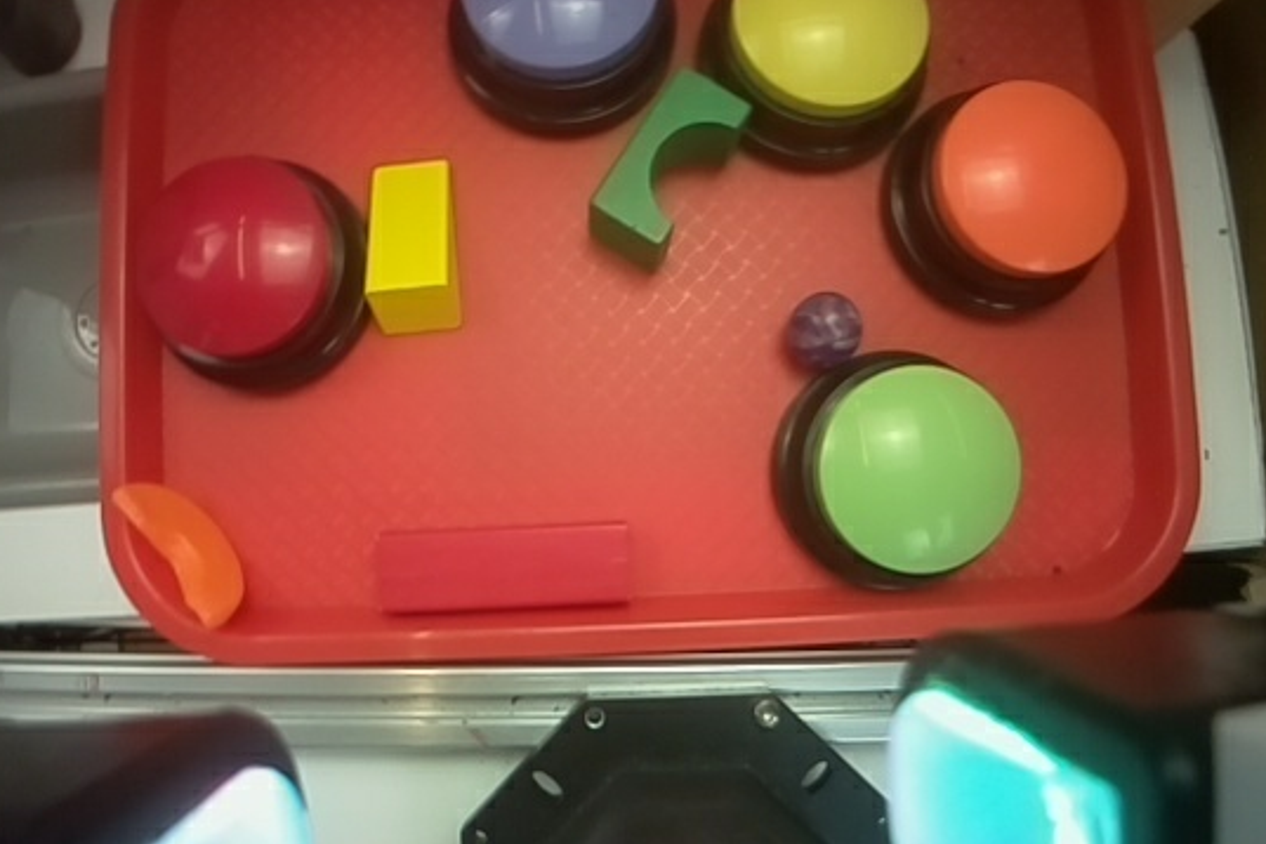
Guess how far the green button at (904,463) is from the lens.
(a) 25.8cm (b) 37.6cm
a

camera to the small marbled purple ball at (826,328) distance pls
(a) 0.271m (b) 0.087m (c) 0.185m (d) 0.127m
a

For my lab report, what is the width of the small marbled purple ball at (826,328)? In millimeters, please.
26mm

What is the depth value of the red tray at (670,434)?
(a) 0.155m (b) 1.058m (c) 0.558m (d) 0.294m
d

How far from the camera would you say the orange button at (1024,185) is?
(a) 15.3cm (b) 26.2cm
b

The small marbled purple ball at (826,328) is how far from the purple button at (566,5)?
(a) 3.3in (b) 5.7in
b

